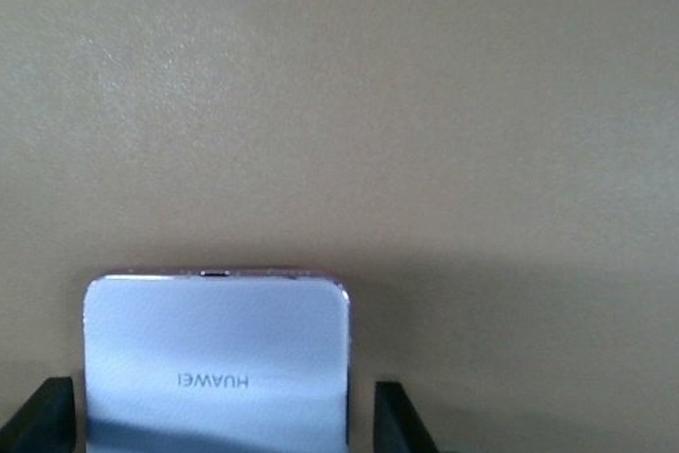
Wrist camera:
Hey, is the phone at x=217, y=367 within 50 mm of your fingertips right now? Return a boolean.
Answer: true
